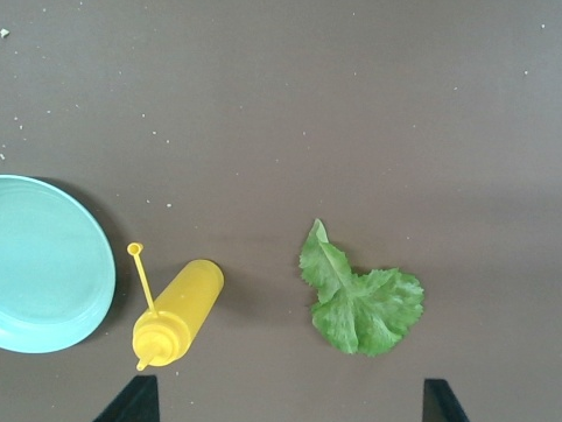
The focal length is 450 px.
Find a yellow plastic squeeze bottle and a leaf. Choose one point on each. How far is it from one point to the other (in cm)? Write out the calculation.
Yellow plastic squeeze bottle: at (164, 332), depth ≈ 35.5 cm
Leaf: at (364, 313), depth ≈ 50.4 cm
Difference in the image plane ≈ 17.1 cm
Depth difference = 50.4 - 35.5 = 14.9 cm
Distance = sqrt(difference in the image plane^2 + depth difference^2) = sqrt(17.1^2 + 14.9^2) = 22.7 cm
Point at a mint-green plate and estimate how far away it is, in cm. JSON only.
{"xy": [30, 254], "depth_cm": 49.1}
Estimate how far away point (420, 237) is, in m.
0.495
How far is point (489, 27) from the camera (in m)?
0.444
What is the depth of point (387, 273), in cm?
48.9
